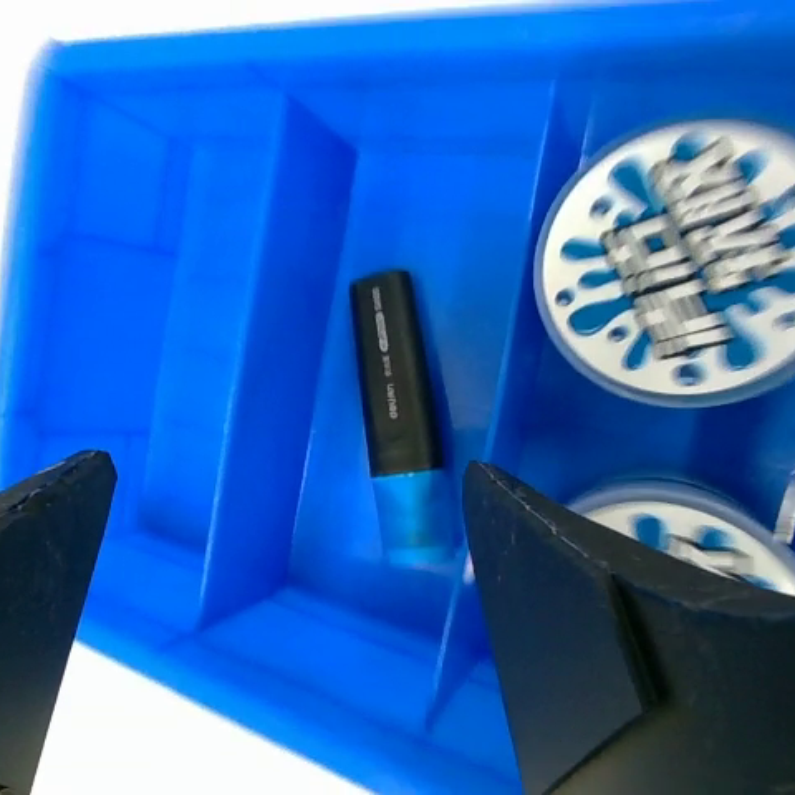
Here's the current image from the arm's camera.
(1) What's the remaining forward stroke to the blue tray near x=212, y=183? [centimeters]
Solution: approximately 17.3 centimeters
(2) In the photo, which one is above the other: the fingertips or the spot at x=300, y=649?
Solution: the fingertips
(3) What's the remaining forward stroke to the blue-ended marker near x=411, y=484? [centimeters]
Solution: approximately 4.1 centimeters
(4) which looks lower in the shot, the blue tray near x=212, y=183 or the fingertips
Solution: the fingertips
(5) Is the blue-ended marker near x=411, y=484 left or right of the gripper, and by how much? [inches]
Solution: 1.6 inches right
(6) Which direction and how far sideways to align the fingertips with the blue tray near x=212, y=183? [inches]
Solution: 1.5 inches left
